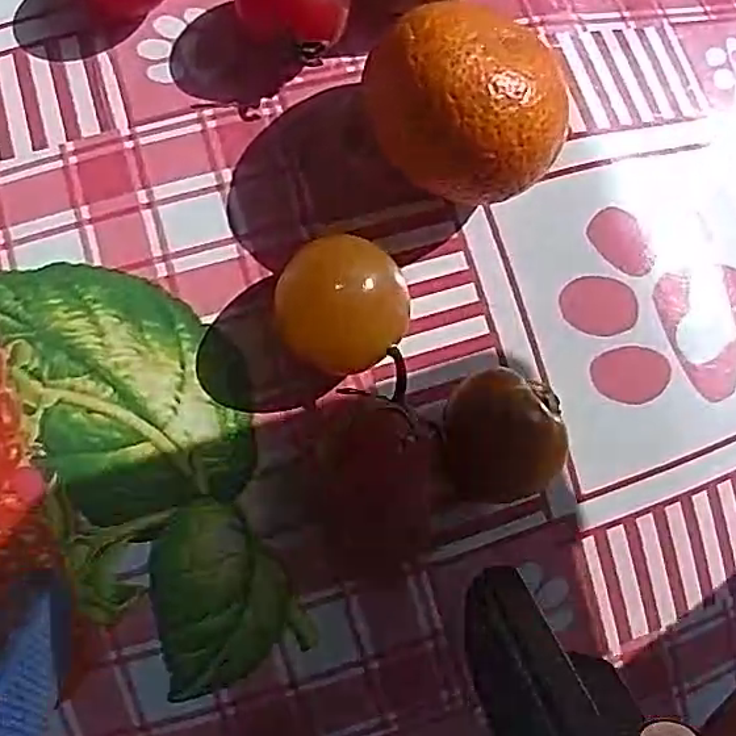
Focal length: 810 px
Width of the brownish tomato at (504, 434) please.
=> 0.022 m
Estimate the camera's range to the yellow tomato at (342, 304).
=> 0.130 m
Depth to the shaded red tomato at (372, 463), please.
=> 0.128 m
